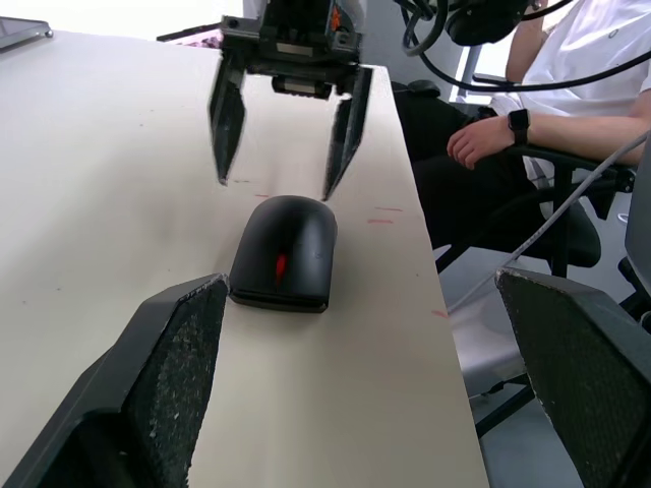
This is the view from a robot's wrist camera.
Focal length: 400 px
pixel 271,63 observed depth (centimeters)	22.7
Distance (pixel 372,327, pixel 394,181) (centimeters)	18.0
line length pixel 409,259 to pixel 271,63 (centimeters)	15.3
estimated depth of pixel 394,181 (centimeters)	36.8
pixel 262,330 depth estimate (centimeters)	21.7
